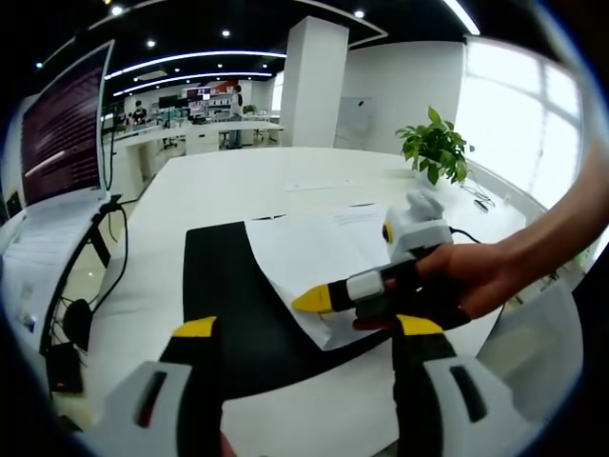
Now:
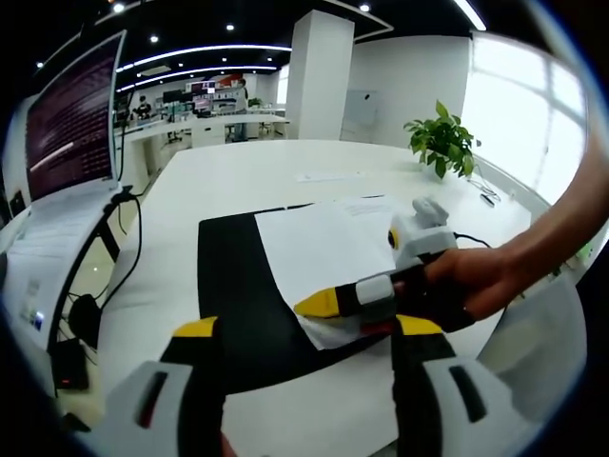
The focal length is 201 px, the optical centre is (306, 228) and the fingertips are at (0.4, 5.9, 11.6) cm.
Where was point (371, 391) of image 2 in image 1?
[371, 394]
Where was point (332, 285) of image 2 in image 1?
[325, 282]
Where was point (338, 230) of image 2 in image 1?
[326, 239]
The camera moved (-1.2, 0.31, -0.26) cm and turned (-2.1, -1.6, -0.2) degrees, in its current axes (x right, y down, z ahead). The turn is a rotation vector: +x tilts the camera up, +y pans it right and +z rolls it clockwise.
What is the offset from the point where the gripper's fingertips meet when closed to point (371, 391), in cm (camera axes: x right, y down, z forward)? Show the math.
Same point in image 1: (371, 394)
Lens distortion: too large to triangulate
Estimated depth ~ 15.2 cm
Right of the camera ~ 6.9 cm
Down from the camera ~ 17.4 cm
From the fingertips = (right, down, depth) - fingertips = (6.9, 17.4, 15.2) - (0.4, 5.9, 11.6) = (6.5, 11.5, 3.6) cm
Would the fingertips close on that exact spot? no
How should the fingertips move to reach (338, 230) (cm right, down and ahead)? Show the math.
Same point in image 1: (326, 239)
Lens distortion: small
With the camera's turn undone = (326, 239) rotated by (2.1, 1.6, 0.2) degrees = (332, 232)
Parallax in x = 332 - 338 = -6 px, too small to triangulate
Estimated depth ~ 37.4 cm
Right of the camera = (x - centre x) * depth / focal length = (338 - 306) * 37.4 / 201 = 6.0 cm
Down from the camera = (y - centre y) * depth / focal length = (230 - 228) * 37.4 / 201 = 0.4 cm
From the fingertips = (right, down, depth) - fingertips = (6.0, 0.4, 37.4) - (0.4, 5.9, 11.6) = (5.6, -5.5, 25.8) cm
Would the fingertips close on that exact spot? no
